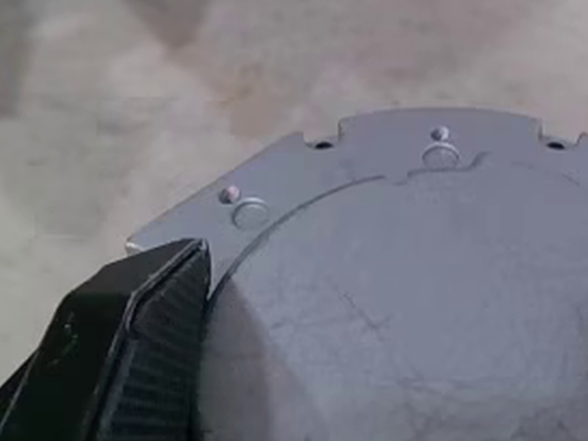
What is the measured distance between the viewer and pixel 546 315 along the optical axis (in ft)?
0.304

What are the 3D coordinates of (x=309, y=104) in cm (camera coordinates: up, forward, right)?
(2.3, 16.9, 0.3)

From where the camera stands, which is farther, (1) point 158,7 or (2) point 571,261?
(1) point 158,7

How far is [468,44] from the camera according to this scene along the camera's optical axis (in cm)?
17.7

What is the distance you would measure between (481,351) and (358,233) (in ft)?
0.070

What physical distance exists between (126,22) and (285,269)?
0.352 ft

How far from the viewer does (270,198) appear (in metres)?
0.112

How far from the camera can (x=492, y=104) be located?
165 millimetres

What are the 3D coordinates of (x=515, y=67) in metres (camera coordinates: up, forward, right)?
(0.031, 0.171, 0.046)

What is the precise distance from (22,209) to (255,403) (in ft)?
0.264

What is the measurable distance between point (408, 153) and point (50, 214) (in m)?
0.071

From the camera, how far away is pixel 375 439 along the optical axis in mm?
86

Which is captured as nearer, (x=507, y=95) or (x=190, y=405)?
(x=190, y=405)

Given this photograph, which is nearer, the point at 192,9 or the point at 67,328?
the point at 67,328

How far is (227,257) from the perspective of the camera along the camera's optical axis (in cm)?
10.6

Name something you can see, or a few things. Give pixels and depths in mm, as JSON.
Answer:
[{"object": "lid", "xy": [457, 388], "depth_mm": 88}]

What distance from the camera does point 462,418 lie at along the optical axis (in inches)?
3.38

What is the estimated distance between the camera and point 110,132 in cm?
16.7
